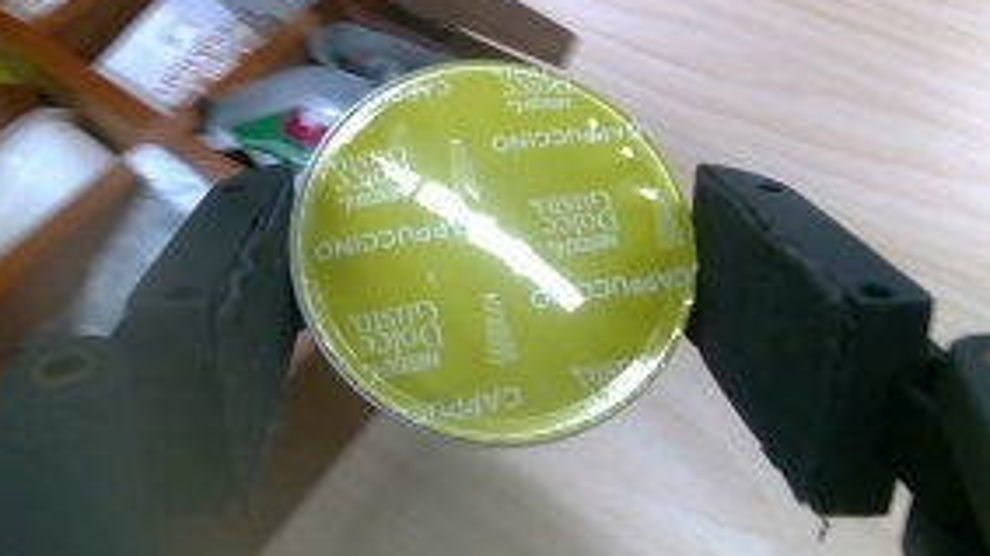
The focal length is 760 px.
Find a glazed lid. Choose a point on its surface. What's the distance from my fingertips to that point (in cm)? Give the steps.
Where the fingertips would meet: pixel (489, 218), depth ≈ 11.2 cm
Glazed lid: pixel (495, 257), depth ≈ 8.4 cm
Forward = object depth − fingertip depth = 8.4 − 11.2 = -2.8 cm
Right of the fingertips ≈ -0.2 cm
Down from the fingertips ≈ 0.3 cm
Straight-line distance = √(forward² + right² + down²) = √((-2.8)² + (-0.2)² + 0.3²) = 2.8 cm
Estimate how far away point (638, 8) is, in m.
0.267
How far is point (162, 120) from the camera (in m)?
0.182
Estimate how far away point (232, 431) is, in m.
0.069
